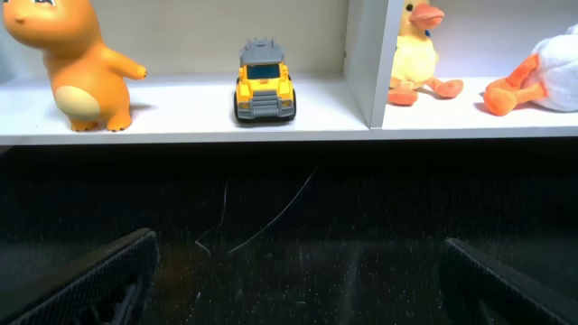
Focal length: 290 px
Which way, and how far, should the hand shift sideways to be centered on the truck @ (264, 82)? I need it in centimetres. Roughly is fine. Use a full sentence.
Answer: The lateral shift required before the jaws line up with the truck @ (264, 82) is 3cm to the left.
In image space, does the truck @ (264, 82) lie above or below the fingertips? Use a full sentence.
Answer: In the picture, the truck @ (264, 82) is above the fingertips.
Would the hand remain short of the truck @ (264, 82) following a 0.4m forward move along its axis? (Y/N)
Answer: N.
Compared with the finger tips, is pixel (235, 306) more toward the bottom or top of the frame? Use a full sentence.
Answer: Pixel (235, 306) is closer to the bottom edge than the finger tips.
